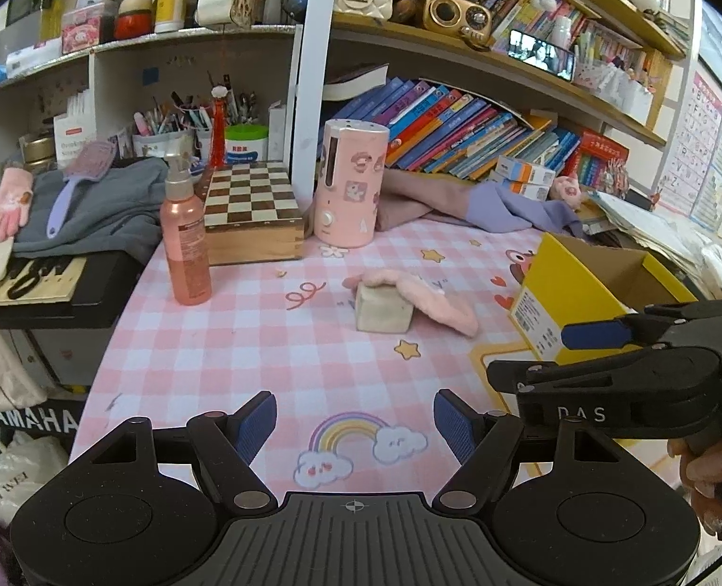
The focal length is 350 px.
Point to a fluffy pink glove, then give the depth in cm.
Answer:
[426, 300], 33.6 cm

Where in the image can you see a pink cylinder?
[351, 185]

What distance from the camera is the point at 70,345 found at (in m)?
0.77

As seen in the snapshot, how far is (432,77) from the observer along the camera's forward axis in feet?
2.33

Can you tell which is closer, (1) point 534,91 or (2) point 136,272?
(2) point 136,272

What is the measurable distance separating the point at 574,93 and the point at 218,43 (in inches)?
31.61

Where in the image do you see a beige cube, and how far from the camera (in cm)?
(384,310), 34.2 cm

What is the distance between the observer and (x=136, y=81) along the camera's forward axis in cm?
59.7

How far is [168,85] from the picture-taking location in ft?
2.13

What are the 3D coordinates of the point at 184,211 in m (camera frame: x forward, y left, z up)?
(0.288, 0.161, 0.077)

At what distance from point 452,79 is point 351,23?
1.194 feet

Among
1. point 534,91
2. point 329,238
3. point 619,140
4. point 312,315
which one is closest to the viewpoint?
point 312,315

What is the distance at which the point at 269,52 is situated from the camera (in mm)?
655

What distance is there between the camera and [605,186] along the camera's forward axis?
0.73 metres

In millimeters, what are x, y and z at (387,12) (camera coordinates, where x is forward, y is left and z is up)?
(448, -45, 470)

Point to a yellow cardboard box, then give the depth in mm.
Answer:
(586,288), 287 mm

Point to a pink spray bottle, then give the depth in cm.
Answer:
[186, 241], 30.1 cm

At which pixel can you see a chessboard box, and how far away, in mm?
(252, 208), 437 mm

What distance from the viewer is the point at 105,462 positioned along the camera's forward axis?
63 mm

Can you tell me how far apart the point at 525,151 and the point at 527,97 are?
18.5 cm

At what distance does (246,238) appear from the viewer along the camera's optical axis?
40.0cm

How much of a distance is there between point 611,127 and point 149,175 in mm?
1282

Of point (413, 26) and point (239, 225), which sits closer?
point (239, 225)
